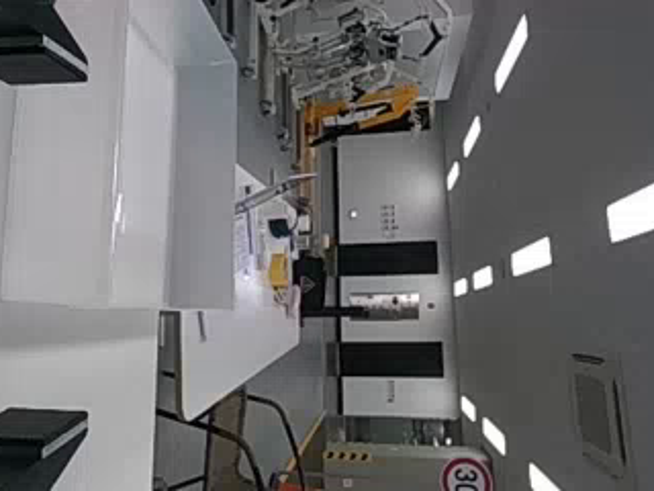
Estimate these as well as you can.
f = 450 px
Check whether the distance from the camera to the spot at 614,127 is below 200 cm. no
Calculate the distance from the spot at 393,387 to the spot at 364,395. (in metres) 0.571 m
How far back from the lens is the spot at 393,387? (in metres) 8.587 m
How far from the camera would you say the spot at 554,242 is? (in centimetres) 424.0 cm
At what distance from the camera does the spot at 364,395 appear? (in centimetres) 860.7 cm
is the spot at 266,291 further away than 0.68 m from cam yes
